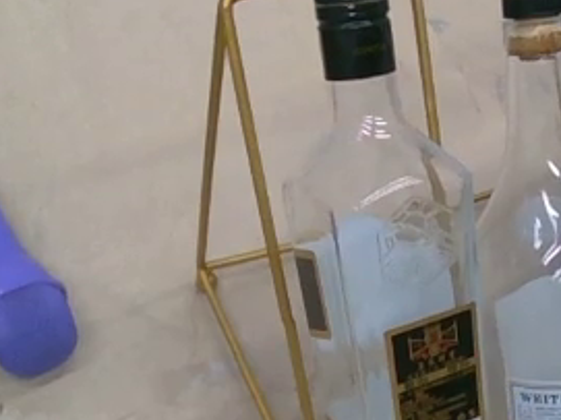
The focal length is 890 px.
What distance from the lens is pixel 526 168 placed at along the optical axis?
0.386m

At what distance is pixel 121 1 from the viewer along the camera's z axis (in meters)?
0.642

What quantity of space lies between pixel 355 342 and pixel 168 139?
0.844 ft

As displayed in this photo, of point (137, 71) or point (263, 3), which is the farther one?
point (263, 3)

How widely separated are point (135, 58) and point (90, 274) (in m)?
0.168

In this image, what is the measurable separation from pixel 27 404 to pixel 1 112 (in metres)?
0.194

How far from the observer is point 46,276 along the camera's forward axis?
46.2 centimetres

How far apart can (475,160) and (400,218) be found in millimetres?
268

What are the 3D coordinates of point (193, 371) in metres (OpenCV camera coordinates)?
(-0.046, 0.088, 0.486)

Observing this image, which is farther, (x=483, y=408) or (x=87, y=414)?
(x=87, y=414)

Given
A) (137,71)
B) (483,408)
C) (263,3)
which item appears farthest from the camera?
(263,3)

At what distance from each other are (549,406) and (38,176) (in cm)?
32.7

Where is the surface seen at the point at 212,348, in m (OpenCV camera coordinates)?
(-0.037, 0.077, 0.496)

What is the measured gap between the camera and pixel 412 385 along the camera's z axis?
366mm

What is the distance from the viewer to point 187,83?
60.7 cm

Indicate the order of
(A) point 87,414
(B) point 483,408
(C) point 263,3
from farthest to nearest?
(C) point 263,3 → (A) point 87,414 → (B) point 483,408

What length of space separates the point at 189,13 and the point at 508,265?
0.344 m

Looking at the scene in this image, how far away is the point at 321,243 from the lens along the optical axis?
1.177 feet

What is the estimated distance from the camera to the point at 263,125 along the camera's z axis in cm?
59.5

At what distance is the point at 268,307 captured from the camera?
51.6 centimetres

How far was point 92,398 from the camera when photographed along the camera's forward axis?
1.544 ft

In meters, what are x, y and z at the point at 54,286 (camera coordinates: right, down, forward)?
(-0.111, 0.039, 0.459)

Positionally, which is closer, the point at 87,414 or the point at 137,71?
the point at 87,414
